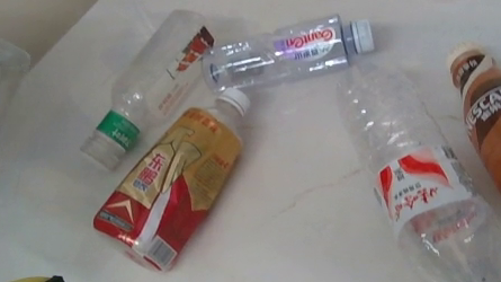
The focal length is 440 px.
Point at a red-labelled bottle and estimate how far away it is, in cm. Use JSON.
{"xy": [419, 188], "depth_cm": 28.6}
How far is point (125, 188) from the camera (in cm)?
37.7
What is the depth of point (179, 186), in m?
0.376
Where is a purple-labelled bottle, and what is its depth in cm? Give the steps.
Pixel: (284, 53)
Endpoints: (205, 75), (371, 33)
Size in the image = √((371 − 205)² + (75 − 33)²) = 171 px
Actual size ≈ 17.7 cm
Depth = focal length × actual size / size in the image = 440 × 17.7 / 171 = 45.5 cm
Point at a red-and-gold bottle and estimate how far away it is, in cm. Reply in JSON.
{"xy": [171, 188], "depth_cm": 37.4}
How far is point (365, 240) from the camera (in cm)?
34.5
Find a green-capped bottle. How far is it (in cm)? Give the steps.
Pixel: (149, 87)
Endpoints: (94, 159), (205, 22)
Size in the image = √((205 − 94)² + (159 − 22)²) = 176 px
Actual size ≈ 19.8 cm
Depth = focal length × actual size / size in the image = 440 × 19.8 / 176 = 49.5 cm
